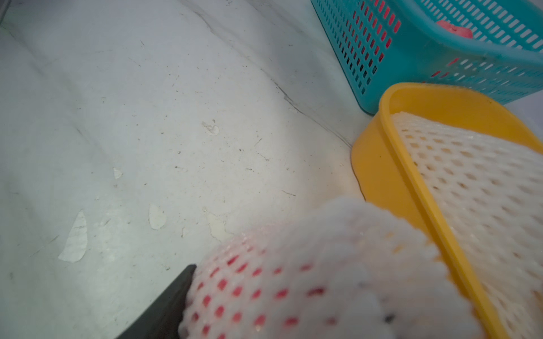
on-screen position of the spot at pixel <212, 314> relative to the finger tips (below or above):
Below
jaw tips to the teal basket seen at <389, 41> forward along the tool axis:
146 mm
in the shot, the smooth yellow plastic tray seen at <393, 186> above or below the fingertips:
Above
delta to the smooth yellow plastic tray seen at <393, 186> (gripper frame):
Right by 89 mm, up by 14 mm, forward by 55 mm
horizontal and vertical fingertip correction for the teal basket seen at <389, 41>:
Right by 111 mm, up by 105 mm
